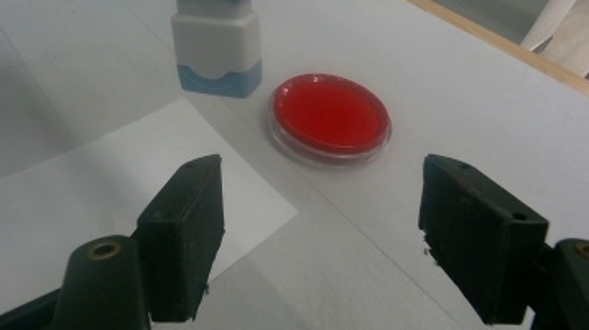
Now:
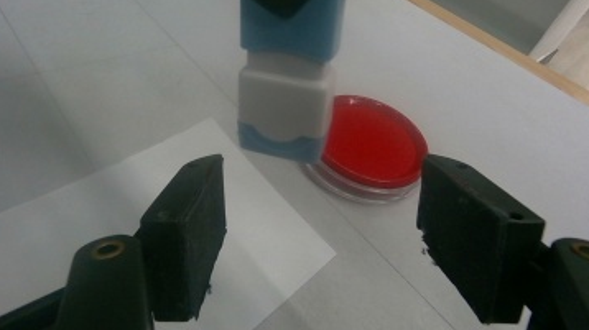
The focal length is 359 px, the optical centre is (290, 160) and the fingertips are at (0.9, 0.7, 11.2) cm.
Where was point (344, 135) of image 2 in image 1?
[309, 109]
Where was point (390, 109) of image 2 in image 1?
[356, 85]
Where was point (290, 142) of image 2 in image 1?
[221, 78]
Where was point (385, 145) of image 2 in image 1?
[349, 116]
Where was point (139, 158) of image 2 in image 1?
[116, 134]
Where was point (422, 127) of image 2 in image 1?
[387, 101]
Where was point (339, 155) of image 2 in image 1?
[304, 127]
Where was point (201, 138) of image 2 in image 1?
[175, 115]
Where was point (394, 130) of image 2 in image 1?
[358, 103]
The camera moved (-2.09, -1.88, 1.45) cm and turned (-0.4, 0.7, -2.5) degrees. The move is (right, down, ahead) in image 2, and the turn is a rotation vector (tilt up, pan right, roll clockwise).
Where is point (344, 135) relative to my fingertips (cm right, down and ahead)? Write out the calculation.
In image 1: (309, 109)
Lens distortion: small
Corrected for the turn = (309, 109) rotated by (0.4, -0.7, 2.5) degrees = (307, 107)
Disparity in x = 307 - 344 = -37 px
Pixels from centre = 307 - 290 = 17 px
Depth = (focal length * move right - pixels from centre * move ahead) / disparity = (359 * (-2.09) - 17 * 1.45) / (-37) = (-750.31 - 24.65) / (-37) = -774.96 / (-37) = 20.9 cm
Right of the camera = (x - centre x) * depth / focal length = (344 - 290) * 20.9 / 359 = 3.1 cm
Down from the camera = (y - centre y) * depth / focal length = (135 - 160) * 20.9 / 359 = -1.5 cm
From the fingertips = (right, down, depth) - fingertips = (3.1, -1.5, 20.9) - (0.9, 0.7, 11.2) = (2.2, -2.2, 9.7) cm
Between the fingers? no
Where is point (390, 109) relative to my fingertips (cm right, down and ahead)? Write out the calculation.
In image 1: (356, 85)
Lens distortion: small
Corrected for the turn = (356, 85) rotated by (0.4, -0.7, 2.5) degrees = (355, 85)
Disparity in x = 355 - 390 = -35 px
Pixels from centre = 355 - 290 = 65 px
Depth = (focal length * move right - pixels from centre * move ahead) / disparity = (359 * (-2.09) - 65 * 1.45) / (-35) = (-750.31 - 94.25) / (-35) = -844.56 / (-35) = 24.1 cm
Right of the camera = (x - centre x) * depth / focal length = (390 - 290) * 24.1 / 359 = 6.7 cm
Down from the camera = (y - centre y) * depth / focal length = (109 - 160) * 24.1 / 359 = -3.4 cm
From the fingertips = (right, down, depth) - fingertips = (6.7, -3.4, 24.1) - (0.9, 0.7, 11.2) = (5.8, -4.1, 12.9) cm
Between the fingers? no
